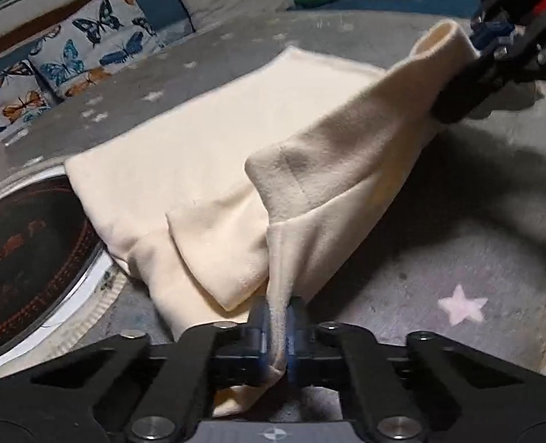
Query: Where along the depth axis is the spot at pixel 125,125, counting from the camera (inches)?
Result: About 17 inches
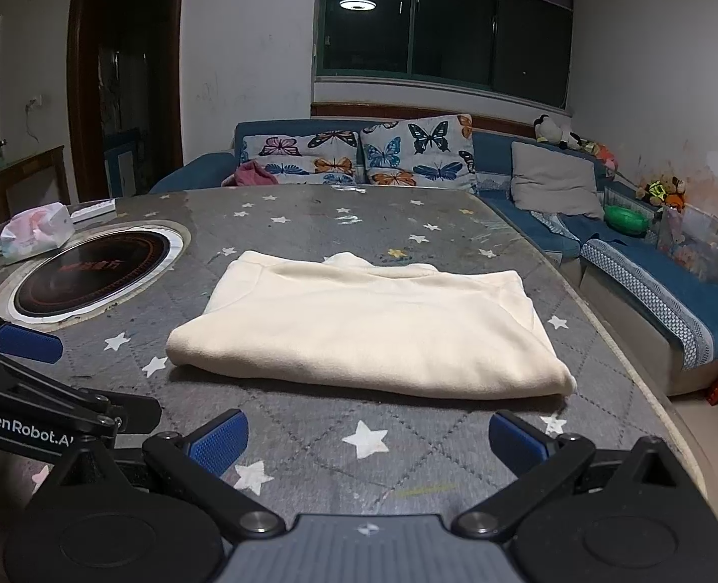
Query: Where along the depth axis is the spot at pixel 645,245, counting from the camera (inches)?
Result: About 59 inches
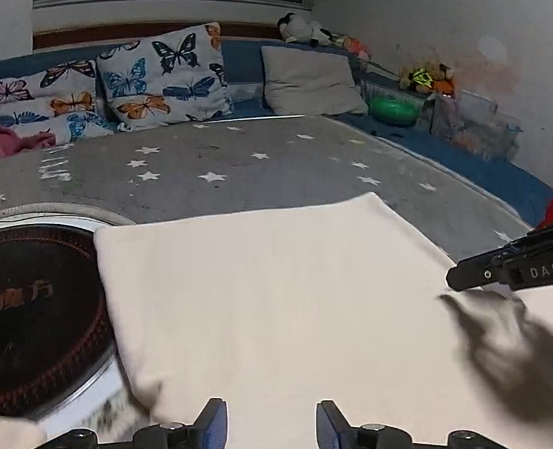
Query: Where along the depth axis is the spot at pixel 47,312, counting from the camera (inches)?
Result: About 10 inches
